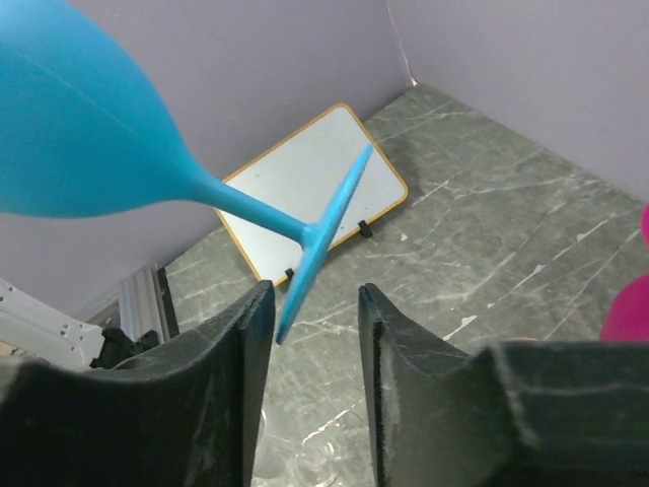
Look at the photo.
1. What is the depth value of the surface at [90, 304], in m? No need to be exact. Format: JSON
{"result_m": 0.90}
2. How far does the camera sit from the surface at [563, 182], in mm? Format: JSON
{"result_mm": 597}
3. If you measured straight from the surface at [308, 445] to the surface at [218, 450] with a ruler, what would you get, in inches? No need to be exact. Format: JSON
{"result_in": 20}
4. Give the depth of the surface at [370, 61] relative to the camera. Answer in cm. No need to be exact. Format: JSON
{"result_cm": 84}
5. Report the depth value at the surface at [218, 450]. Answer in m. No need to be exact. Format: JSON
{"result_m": 0.08}
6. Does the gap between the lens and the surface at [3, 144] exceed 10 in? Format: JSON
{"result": false}
